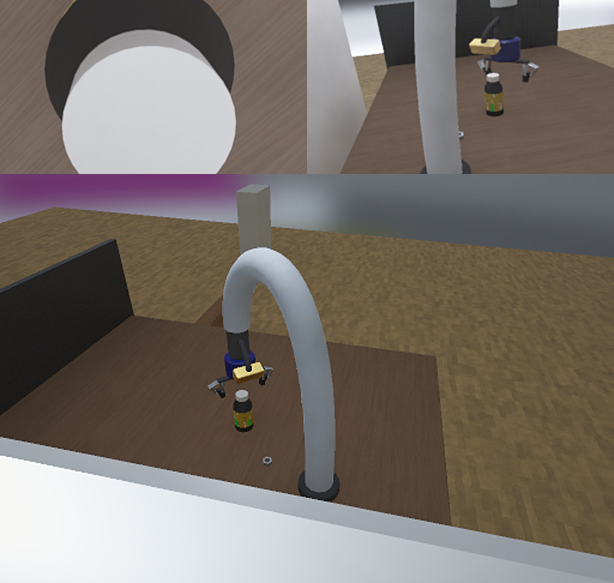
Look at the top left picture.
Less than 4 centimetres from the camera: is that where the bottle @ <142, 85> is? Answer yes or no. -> No
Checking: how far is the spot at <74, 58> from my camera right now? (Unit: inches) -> It's about 3 inches away.
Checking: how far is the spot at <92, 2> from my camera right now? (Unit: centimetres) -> I'd say 9 centimetres.
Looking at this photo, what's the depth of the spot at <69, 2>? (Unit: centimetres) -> The depth is 17 centimetres.
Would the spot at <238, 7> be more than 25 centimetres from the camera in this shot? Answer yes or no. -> No
